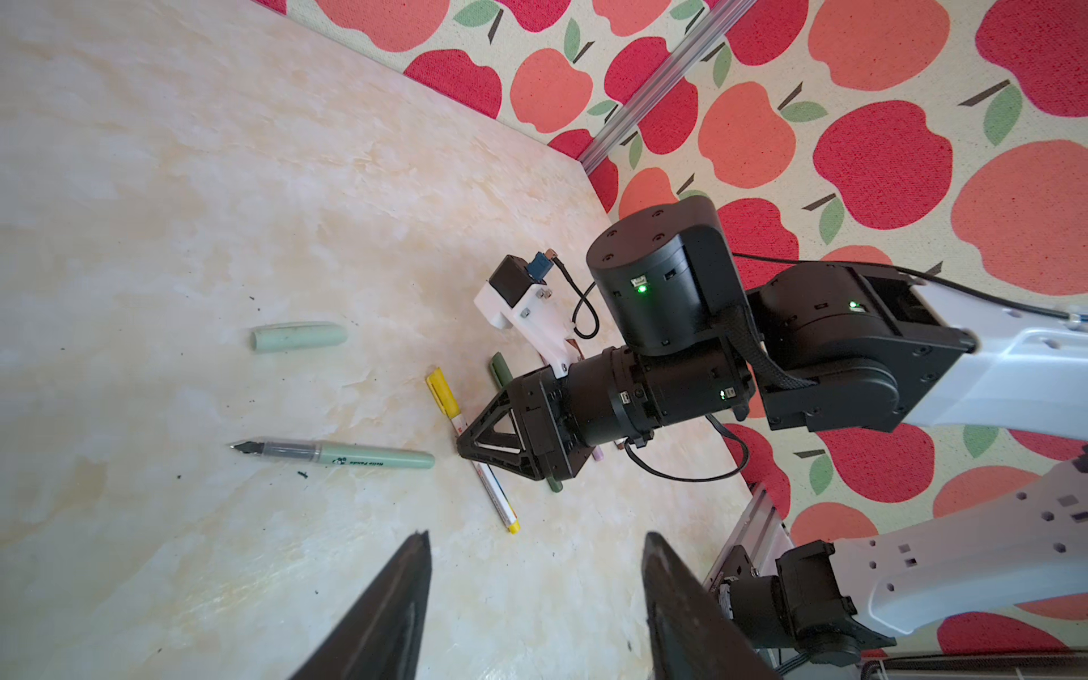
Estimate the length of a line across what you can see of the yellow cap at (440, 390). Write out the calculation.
Physical size ≈ 4.0 cm
Edges: (432, 373), (453, 418)
Size in pixels = √((453 - 432)² + (418 - 373)²) = 50 px
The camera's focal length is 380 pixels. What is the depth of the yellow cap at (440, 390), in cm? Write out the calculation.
Depth = focal length × physical size / size in pixels = 380 × 4.0 / 50 = 30.4 cm
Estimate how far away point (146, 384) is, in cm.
20.7
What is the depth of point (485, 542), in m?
0.295
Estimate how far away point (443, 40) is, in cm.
55.2
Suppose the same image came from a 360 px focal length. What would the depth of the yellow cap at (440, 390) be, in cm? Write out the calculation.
Depth = focal length × physical size / size in pixels = 360 × 4.0 / 50 = 28.8 cm
